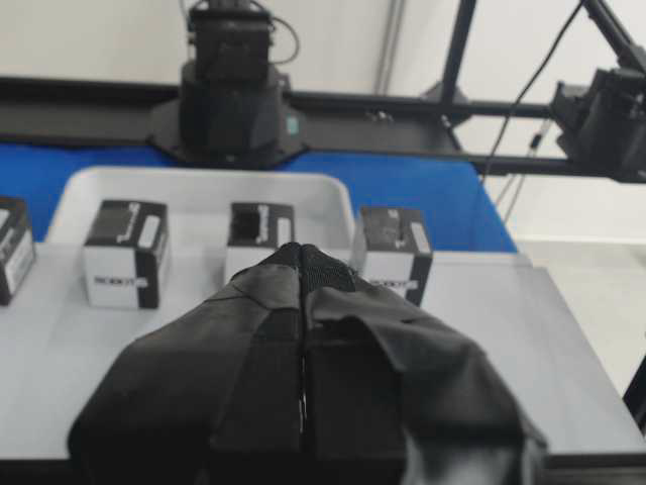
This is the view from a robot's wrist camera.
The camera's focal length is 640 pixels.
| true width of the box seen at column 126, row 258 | 6.1 cm |
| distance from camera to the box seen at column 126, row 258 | 42.8 cm |
